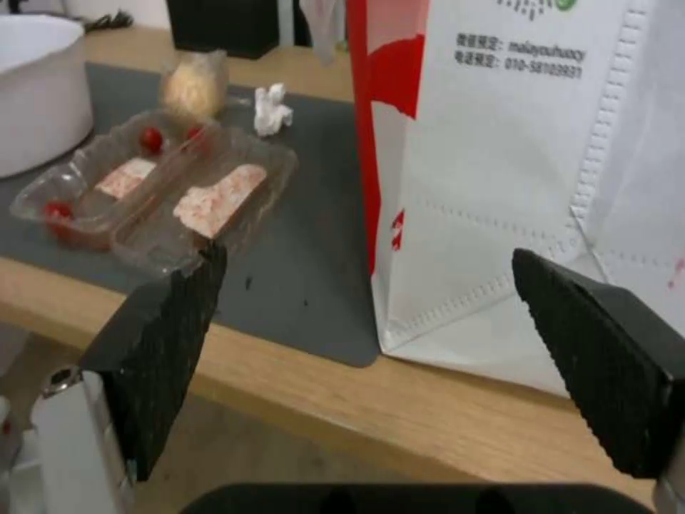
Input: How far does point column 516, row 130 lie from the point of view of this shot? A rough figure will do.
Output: approximately 18 centimetres
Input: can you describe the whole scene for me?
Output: a gripper with two black fingers is reaching toward a wooden table with a dark grey mat on it. a big white and red bag with printed text stands on the right, and on the left there's an open clear plastic container with some food and small red round things in it. a crumpled white tissue and part of a white round container are also on the table.
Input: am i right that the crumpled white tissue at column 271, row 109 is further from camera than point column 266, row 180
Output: yes
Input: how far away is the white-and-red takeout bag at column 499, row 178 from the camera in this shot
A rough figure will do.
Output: approximately 19 centimetres
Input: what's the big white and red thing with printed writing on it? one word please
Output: bag
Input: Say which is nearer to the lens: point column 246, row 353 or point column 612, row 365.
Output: point column 612, row 365
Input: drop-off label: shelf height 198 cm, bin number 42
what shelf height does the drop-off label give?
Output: the label gives a shelf height of 198 cm.
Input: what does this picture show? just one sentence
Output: it shows a gripper's black fingers in front of a wooden table that holds a white and red bag, an open clear food container and a crumpled tissue.
